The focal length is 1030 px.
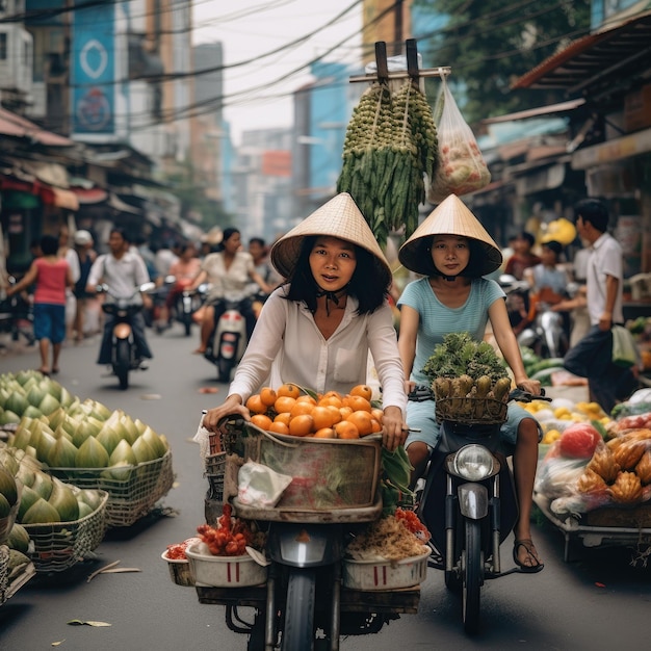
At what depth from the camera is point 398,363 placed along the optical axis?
14.0ft

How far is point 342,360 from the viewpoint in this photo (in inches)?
172

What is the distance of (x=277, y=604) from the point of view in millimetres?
3639

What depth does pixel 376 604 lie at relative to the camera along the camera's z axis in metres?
3.67

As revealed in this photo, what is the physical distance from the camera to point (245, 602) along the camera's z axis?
370cm

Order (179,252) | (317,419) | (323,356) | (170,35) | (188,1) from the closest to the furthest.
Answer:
(317,419) → (323,356) → (188,1) → (179,252) → (170,35)

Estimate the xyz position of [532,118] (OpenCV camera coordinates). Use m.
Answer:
(3.35, -3.35, 16.56)

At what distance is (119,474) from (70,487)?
1.38 ft

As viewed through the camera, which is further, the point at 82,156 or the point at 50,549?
the point at 82,156

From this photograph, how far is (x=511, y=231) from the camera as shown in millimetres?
26625

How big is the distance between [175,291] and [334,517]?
20.8 m

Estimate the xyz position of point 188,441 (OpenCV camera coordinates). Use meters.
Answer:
(-1.26, 1.07, 9.48)

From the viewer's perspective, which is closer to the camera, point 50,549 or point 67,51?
point 50,549

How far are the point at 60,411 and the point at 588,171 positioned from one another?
30.6ft

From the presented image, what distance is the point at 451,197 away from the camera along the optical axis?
548 cm

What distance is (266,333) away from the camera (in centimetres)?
434

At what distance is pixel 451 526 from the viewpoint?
470 centimetres

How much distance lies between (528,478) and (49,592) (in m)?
2.47

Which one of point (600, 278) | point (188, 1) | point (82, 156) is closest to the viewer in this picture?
point (600, 278)

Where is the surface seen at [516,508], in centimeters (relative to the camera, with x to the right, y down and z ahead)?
(92, 88, 494)

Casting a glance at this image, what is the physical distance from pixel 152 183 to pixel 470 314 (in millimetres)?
30767

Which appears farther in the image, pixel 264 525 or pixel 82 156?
pixel 82 156

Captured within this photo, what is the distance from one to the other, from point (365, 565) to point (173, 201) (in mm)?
46962
